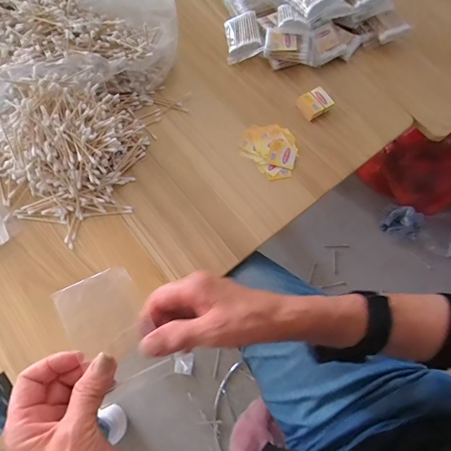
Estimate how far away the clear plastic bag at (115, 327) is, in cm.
29.1
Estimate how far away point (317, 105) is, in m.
0.544
